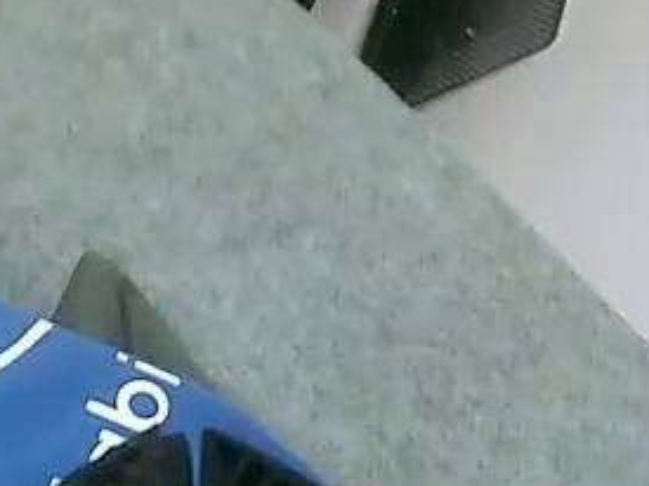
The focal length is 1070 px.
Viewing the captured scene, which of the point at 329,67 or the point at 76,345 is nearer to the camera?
the point at 76,345

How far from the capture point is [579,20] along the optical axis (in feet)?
3.320

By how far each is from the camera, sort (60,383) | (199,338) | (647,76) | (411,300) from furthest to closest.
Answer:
(647,76) → (411,300) → (199,338) → (60,383)

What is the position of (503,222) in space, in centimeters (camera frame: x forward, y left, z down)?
(47.6, -7.8, -0.8)

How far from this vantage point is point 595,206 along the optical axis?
85.0cm

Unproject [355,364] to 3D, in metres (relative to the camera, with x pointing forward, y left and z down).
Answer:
(0.403, -0.012, 0.046)

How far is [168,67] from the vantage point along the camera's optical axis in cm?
38.3

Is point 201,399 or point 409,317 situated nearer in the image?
point 201,399

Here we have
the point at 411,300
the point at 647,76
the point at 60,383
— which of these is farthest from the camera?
the point at 647,76

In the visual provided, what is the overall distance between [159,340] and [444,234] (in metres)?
0.164

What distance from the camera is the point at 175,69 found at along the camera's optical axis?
38.5cm

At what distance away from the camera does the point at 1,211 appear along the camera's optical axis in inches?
12.94

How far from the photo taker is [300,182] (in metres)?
0.408

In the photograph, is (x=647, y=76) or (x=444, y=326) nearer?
(x=444, y=326)

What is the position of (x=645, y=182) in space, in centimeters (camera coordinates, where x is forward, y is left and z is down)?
(82.8, -24.0, -4.4)

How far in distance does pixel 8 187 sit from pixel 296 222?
0.371 ft

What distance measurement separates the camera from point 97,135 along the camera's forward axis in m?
0.357

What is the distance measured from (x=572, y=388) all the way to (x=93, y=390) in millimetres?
280

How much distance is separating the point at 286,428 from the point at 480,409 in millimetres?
99

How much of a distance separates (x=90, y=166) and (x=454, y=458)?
0.601 feet

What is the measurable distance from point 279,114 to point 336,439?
124 millimetres

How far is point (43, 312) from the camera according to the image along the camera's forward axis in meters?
0.328

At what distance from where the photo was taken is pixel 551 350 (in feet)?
1.556
